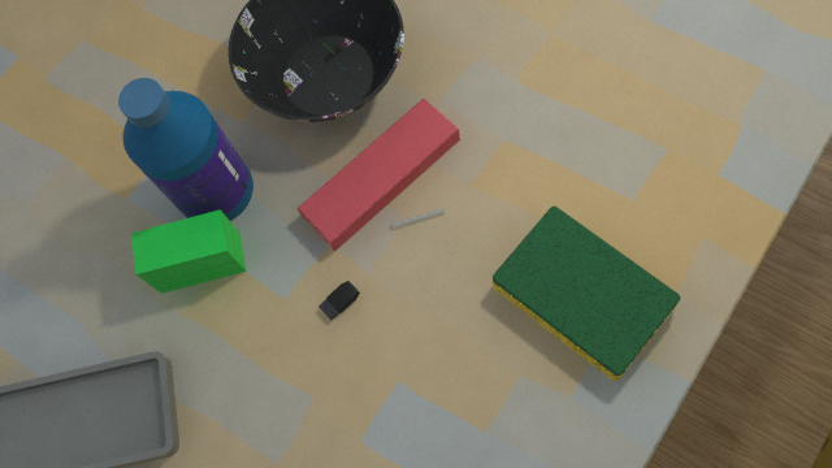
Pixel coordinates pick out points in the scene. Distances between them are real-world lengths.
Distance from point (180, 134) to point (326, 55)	0.19 meters
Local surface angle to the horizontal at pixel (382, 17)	61 degrees
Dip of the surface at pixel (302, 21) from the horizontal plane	57 degrees
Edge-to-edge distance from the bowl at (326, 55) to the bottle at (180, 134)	0.03 meters
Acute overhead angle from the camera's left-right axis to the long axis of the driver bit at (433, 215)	16 degrees
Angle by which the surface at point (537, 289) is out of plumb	90 degrees
